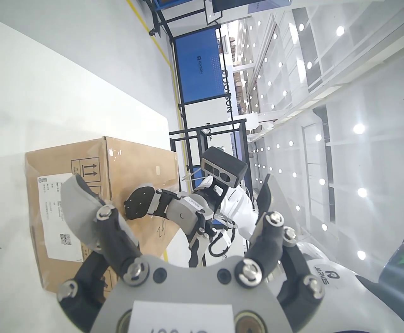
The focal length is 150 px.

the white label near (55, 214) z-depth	20.4 cm
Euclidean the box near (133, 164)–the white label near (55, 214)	12.9 cm
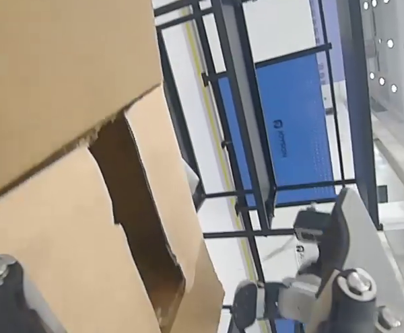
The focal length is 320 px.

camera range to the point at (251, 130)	107.0 cm
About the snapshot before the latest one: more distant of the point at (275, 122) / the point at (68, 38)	The point at (275, 122)
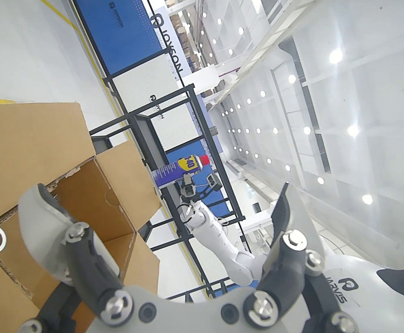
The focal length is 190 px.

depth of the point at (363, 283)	37.0 cm
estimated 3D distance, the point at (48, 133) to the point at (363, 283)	63.1 cm
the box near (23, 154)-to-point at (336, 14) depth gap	280.0 cm
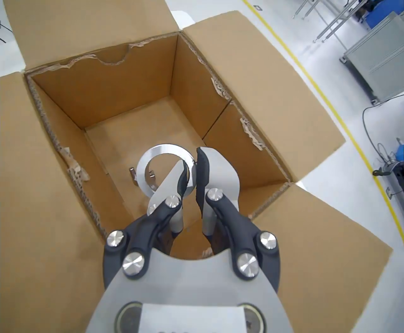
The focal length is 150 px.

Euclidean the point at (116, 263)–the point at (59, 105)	28.1 cm
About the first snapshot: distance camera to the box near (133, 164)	23.8 cm
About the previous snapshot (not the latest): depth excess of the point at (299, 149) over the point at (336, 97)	146.9 cm
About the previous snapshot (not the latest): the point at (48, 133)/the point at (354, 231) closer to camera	The point at (48, 133)
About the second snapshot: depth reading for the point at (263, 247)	349.6 cm
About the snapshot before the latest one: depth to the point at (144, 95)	309.7 cm
